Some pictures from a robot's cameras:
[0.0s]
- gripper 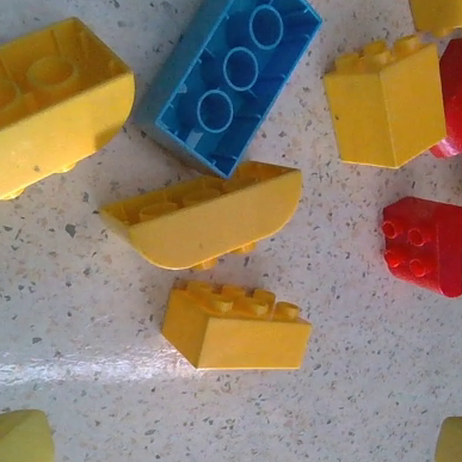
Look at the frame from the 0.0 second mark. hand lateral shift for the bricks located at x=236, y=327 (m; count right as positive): -0.002
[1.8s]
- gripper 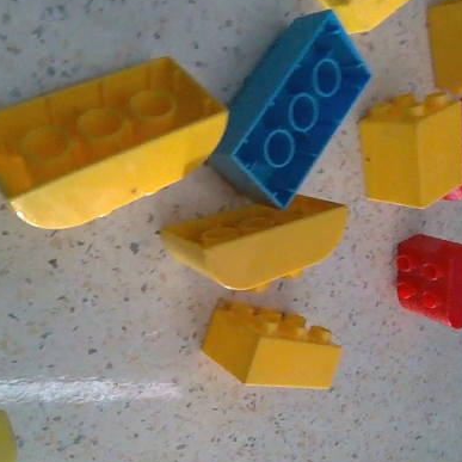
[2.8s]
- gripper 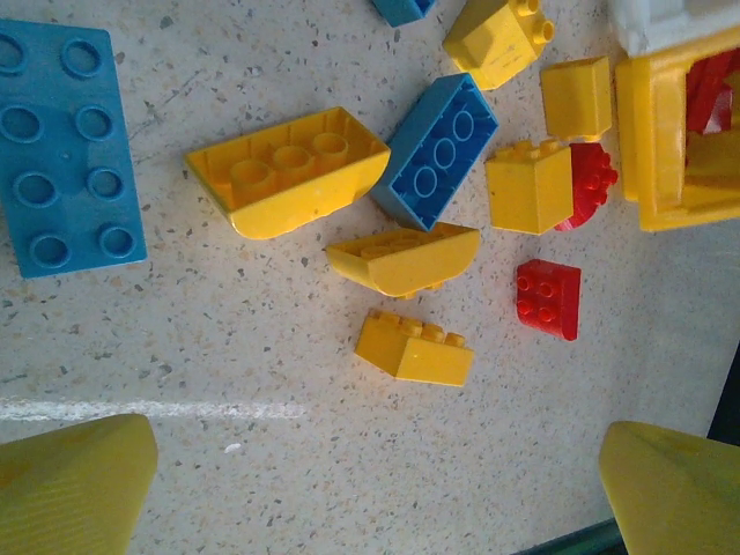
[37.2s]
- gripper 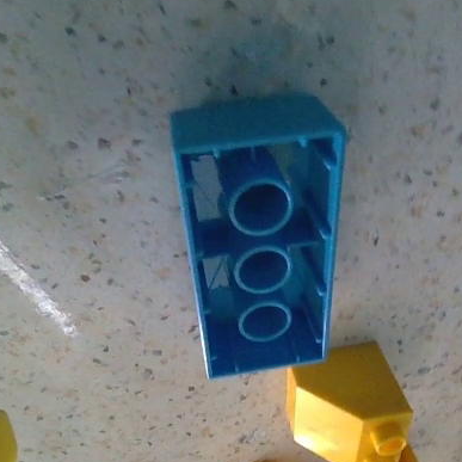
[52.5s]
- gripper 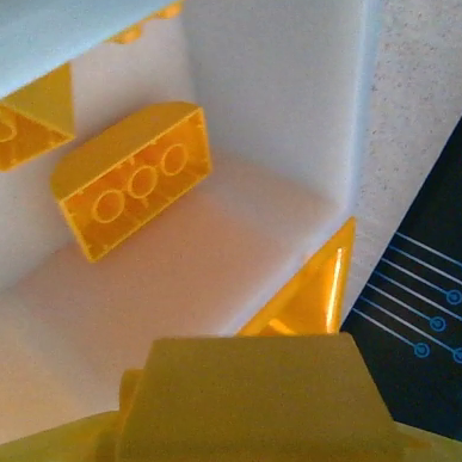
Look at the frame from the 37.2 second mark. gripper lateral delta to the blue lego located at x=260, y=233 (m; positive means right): +0.003
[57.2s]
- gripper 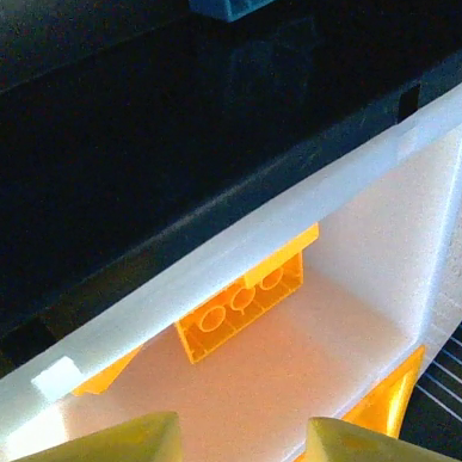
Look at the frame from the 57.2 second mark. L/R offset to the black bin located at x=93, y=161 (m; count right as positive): -0.030
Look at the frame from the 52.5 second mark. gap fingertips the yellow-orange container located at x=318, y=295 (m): 0.149
